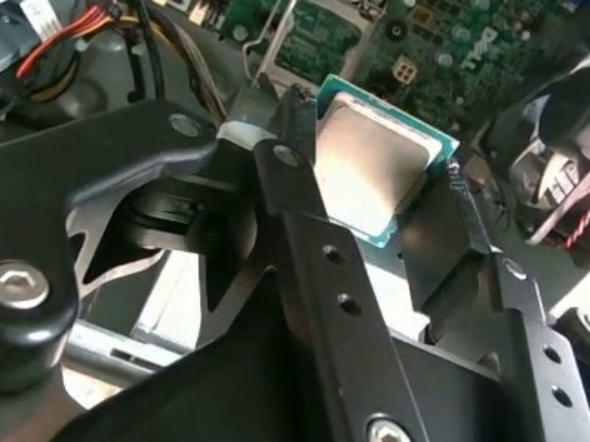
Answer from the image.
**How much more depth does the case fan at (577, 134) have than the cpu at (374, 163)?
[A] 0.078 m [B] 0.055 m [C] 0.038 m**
A

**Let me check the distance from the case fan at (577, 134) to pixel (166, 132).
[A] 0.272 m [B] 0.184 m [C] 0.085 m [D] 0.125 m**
B

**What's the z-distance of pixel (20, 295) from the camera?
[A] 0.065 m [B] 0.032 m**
A

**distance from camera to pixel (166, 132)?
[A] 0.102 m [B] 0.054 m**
A

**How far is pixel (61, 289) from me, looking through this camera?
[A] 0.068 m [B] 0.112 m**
A

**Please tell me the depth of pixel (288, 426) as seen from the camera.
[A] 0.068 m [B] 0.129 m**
A

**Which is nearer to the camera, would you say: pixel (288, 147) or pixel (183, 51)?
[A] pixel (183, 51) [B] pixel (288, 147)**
B

